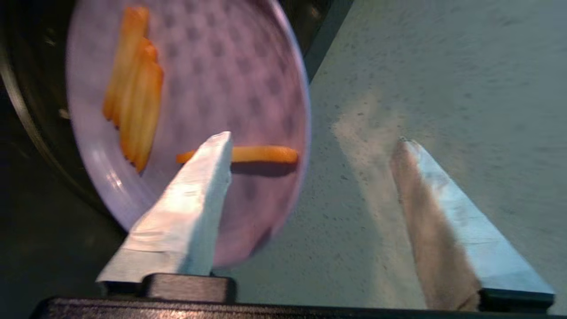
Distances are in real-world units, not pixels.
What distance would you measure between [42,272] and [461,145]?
0.358 metres

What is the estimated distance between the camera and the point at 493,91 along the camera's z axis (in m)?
0.173

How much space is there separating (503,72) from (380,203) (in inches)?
4.46

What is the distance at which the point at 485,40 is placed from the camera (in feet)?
0.553

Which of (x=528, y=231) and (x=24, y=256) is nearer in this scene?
(x=528, y=231)

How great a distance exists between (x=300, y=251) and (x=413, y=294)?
9.6 centimetres

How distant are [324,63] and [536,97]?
0.130 metres

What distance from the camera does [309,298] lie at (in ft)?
0.868

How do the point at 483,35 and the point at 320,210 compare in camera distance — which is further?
the point at 320,210

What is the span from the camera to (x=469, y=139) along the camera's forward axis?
184 mm

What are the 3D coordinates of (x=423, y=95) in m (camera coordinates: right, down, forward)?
(0.092, -0.043, 0.189)

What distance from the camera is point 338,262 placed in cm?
24.3

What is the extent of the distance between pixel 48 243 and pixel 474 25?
1.280ft

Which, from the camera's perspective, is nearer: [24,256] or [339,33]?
[339,33]

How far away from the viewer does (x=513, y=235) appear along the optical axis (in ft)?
0.607

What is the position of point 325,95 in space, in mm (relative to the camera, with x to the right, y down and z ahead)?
(31, -49, 214)

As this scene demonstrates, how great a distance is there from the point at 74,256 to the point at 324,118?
271 millimetres

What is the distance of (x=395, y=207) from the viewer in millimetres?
213

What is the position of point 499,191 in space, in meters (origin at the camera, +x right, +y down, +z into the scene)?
(0.139, 0.020, 0.183)

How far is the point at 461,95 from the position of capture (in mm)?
180

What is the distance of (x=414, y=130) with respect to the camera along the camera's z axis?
196mm
